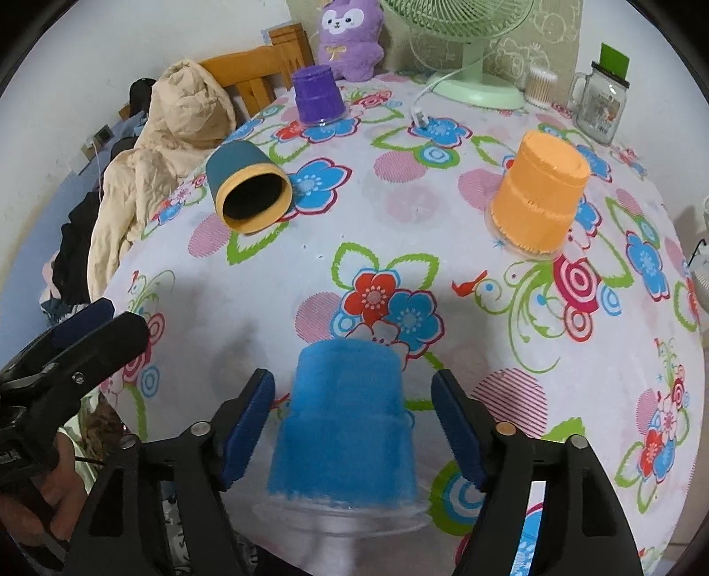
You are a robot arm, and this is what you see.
Operator: For this image, determine the depth of point column 502, row 122.
Robot: Roughly 270 mm.
Operator: Please tell me the depth of point column 308, row 400 as seen from the camera.
Robot: That's 110 mm.
Operator: From the camera, how far is point column 497, row 288?
Robot: 169 mm or so.
Operator: Point column 328, row 417 is how far from point column 502, row 122?
Robot: The distance is about 398 mm.
